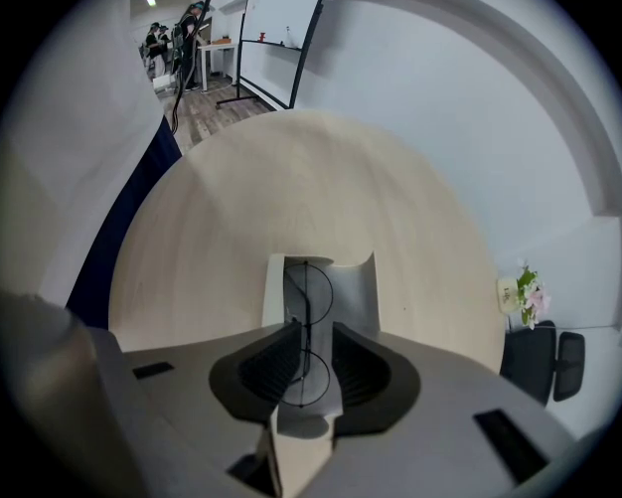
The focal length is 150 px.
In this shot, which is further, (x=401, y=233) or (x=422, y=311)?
(x=401, y=233)

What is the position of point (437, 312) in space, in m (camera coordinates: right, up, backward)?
(0.197, -0.100, -0.180)

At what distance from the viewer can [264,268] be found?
0.141 m

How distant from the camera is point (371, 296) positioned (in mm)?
160

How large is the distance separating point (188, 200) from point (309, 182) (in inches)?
5.99

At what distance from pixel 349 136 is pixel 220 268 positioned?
0.335m

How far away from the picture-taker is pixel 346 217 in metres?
0.189

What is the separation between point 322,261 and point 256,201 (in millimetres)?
102

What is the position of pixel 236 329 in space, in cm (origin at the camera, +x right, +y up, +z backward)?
(-6.6, -7.1, -11.7)

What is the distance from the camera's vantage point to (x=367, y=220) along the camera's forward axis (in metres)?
0.197

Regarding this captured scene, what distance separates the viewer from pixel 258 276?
13.7 cm

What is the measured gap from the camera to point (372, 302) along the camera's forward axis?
15.7 cm

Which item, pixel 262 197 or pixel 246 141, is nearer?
pixel 262 197

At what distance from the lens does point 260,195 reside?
167 mm

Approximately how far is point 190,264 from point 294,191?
143 millimetres

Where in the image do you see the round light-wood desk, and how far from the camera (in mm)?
(292, 174), 191 mm

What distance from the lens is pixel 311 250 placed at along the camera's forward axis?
161mm

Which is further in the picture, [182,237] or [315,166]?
[315,166]
